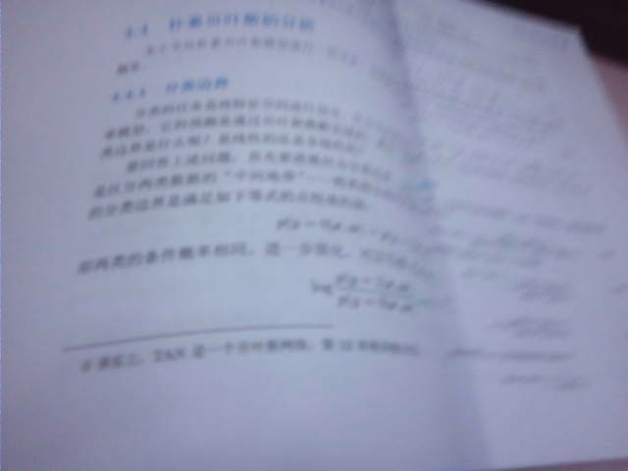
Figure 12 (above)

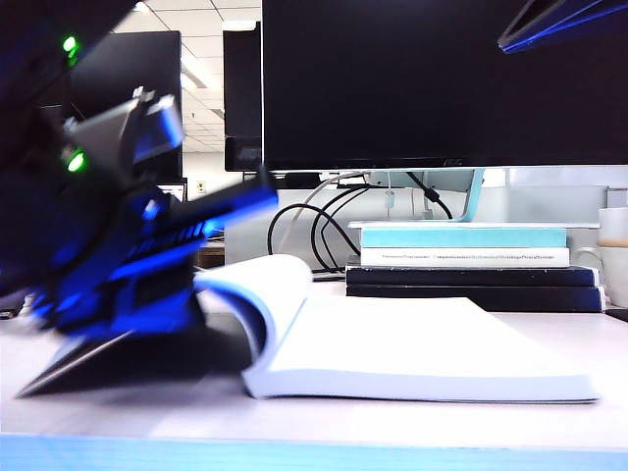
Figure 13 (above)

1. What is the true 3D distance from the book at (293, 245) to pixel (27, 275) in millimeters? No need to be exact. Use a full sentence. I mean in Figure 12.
The distance of the book at (293, 245) from pixel (27, 275) is about 55 millimeters.
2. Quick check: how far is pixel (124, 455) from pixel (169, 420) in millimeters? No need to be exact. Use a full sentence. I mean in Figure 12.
The distance separating pixel (124, 455) and pixel (169, 420) is roughly 8 millimeters.
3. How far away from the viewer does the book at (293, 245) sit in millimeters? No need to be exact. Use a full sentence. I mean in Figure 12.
The book at (293, 245) is at a depth of 101 millimeters.
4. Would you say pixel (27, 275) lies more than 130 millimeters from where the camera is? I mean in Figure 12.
No.
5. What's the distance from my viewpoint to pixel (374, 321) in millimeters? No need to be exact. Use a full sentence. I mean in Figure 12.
Measured from the camera, pixel (374, 321) is 100 millimeters away.
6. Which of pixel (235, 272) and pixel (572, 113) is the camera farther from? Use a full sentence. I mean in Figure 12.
Of the two, pixel (235, 272) and pixel (572, 113), the farther is pixel (572, 113).
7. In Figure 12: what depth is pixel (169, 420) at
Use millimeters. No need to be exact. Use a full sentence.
The camera sees pixel (169, 420) at a depth of 80 millimeters.
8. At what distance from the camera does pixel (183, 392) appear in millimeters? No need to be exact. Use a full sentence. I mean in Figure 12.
Pixel (183, 392) lies at roughly 82 millimeters from the camera.
